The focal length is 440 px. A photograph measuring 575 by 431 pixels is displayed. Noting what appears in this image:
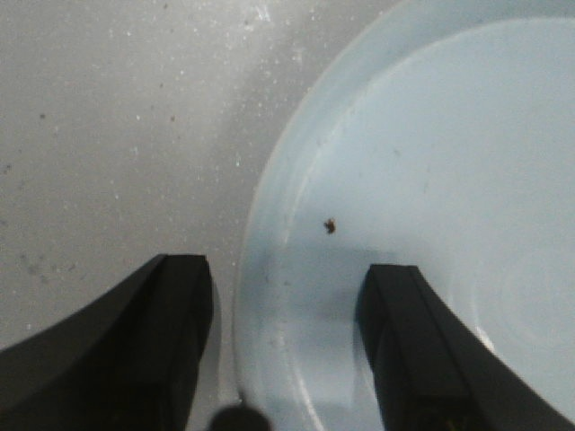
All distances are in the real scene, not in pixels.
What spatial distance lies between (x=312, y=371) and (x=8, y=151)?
10.6cm

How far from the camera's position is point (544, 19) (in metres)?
0.130

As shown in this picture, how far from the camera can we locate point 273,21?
5.12 inches

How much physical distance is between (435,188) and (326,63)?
0.048m

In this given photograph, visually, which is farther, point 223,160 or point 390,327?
point 223,160

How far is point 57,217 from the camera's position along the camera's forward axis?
0.415 ft

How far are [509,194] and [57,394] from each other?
0.122m

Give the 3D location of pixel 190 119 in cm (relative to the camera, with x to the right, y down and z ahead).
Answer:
(-2.9, -2.2, 12.9)

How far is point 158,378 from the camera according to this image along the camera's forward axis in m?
0.073

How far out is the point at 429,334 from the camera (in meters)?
0.088

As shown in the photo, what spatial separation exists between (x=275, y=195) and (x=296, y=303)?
1.24 inches

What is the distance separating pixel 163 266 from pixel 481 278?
0.090m

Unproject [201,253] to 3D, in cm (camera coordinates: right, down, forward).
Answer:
(-2.5, 1.7, 12.9)

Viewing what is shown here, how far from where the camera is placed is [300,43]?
0.130 meters

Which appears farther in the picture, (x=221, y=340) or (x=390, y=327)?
(x=221, y=340)

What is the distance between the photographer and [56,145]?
0.415 feet

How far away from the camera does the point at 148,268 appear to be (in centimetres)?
10.2

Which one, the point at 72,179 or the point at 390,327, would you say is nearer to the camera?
the point at 390,327

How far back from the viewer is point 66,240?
0.127 m

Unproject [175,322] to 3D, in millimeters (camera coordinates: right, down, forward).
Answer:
(-22, 25, 87)

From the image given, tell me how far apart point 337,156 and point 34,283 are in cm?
9.3
